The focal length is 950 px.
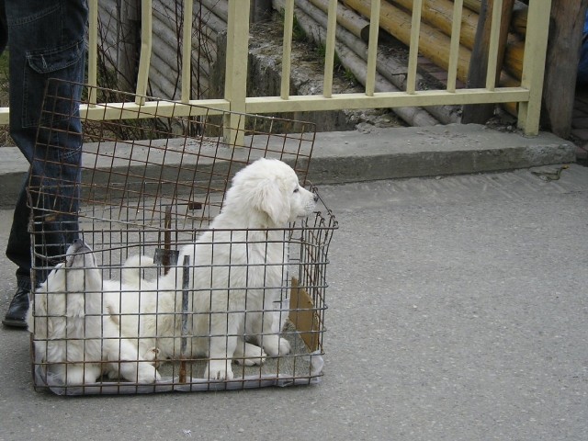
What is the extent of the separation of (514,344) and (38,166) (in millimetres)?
2043

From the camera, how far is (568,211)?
18.1ft

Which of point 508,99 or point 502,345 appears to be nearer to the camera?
point 502,345

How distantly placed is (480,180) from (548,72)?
96 centimetres

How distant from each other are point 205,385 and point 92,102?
2294 millimetres

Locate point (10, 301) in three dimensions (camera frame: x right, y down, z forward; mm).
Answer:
(-1226, 352, 4102)

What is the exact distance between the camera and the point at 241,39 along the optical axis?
5477 millimetres

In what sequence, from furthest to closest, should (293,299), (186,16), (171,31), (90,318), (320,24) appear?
(171,31) → (320,24) → (186,16) → (293,299) → (90,318)

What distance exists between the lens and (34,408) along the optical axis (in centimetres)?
324

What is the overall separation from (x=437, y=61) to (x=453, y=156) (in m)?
1.71

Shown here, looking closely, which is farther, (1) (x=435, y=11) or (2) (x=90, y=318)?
(1) (x=435, y=11)

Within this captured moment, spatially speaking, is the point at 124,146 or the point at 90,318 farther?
the point at 124,146

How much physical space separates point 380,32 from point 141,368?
560cm

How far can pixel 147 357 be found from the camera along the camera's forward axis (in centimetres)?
345

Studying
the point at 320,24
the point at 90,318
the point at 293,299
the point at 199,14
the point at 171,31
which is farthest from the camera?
the point at 171,31

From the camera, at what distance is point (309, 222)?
5.18 metres

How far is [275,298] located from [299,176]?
195 centimetres

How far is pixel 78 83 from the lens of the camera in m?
3.68

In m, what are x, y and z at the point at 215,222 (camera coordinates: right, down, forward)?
(-0.30, 0.01, 3.63)

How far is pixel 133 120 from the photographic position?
7344mm

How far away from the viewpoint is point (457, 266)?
470 cm

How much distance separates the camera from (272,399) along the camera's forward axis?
3.37m

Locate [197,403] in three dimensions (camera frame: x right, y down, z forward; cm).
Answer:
(-34, 64, 331)
